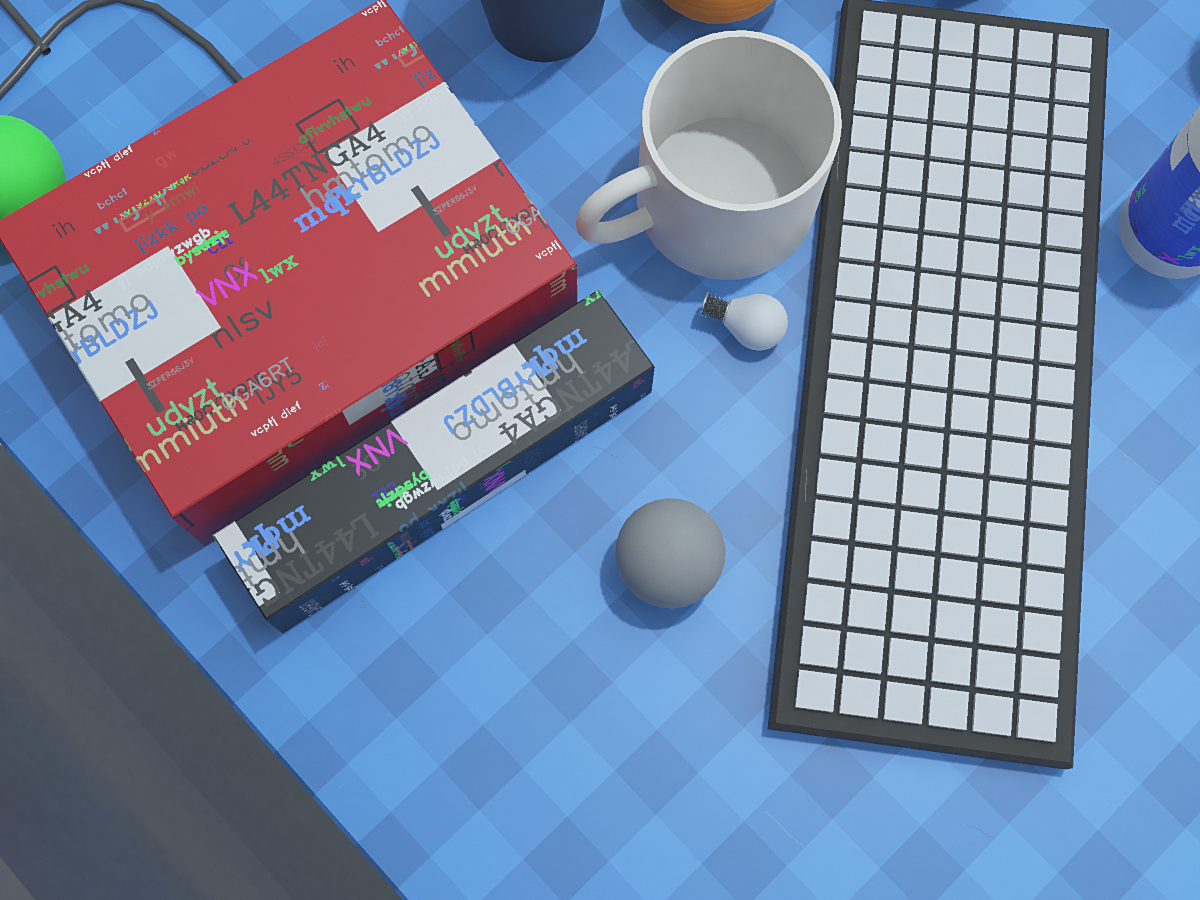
Query: Distance from camera to the mug at (727, 150): does it exceed 0.93 meters?
Result: no
Query: Looking at this photo, what's the depth of the box at (289, 267)?
Result: That's 0.661 meters.
Query: Is the surface at (1006, 418) more distant from the camera than 0.3 meters?
Result: yes
Query: In this picture, how far from the camera is the ball at (670, 553)?
Result: Around 0.640 meters.
Query: Camera distance of the keyboard at (947, 390)?
Result: 0.695 meters.
Query: Distance of the surface at (268, 767) from the lens?
Result: 1.114 meters or so.
Query: From where this photo was taken, how far away is the surface at (410, 527)?
Result: Looks like 0.654 meters.
